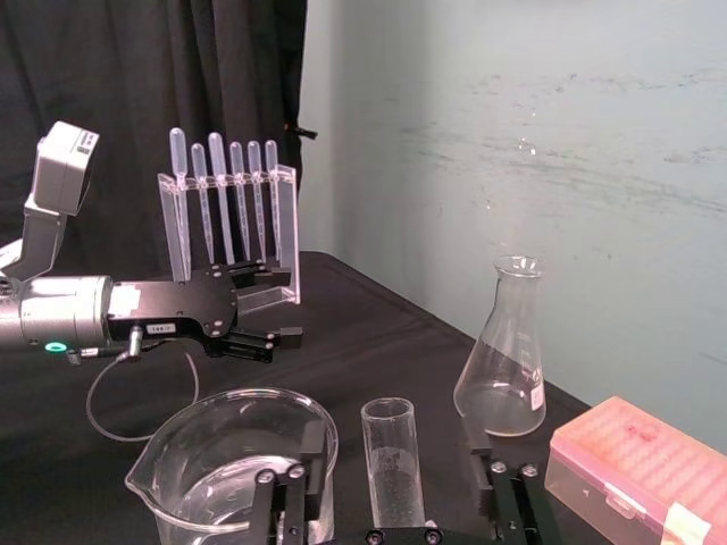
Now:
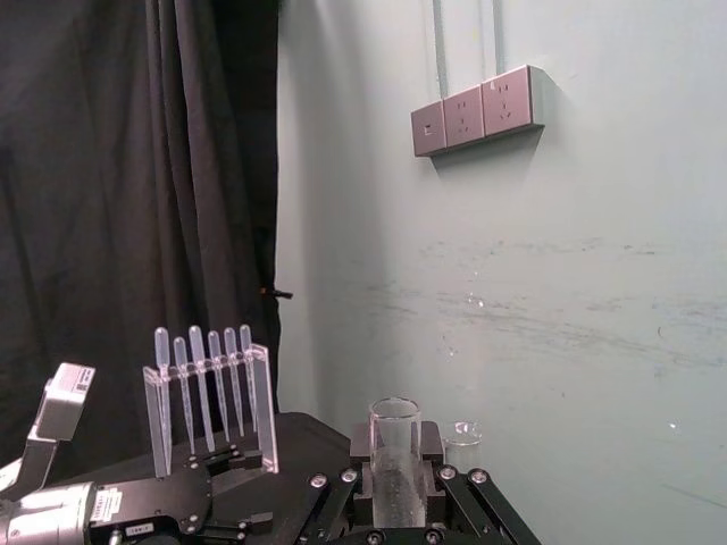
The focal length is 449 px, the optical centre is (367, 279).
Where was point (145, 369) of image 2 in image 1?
[161, 176]
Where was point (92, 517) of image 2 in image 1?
[110, 310]
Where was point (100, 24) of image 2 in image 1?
out of view
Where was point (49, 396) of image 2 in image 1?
[42, 155]
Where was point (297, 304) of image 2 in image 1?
[320, 147]
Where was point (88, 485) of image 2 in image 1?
[102, 278]
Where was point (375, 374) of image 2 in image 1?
[399, 225]
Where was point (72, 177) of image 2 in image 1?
out of view
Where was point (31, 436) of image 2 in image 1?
[29, 204]
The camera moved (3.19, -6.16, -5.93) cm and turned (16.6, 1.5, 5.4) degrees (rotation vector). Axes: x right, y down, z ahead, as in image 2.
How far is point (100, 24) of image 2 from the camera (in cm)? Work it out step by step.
Same point in image 1: out of view, so can't triangulate
Depth by eye ≈ 108.5 cm
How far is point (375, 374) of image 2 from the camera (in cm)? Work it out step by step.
Same point in image 1: (399, 225)
Lens distortion: small
Corrected for the turn = (399, 225) rotated by (-16.6, -1.5, -5.4) degrees = (388, 354)
Shift in y = 354 - 374 = -20 px
Pixels from centre = 354 - 279 = 75 px
Depth = (focal length · move down - pixels from centre · move ahead) / shift = (449 · (-6.16) - 75 · (-5.93)) / (-20) = (-2765.84 - (-444.75)) / (-20) = -2321.09 / (-20) = 116.1 cm
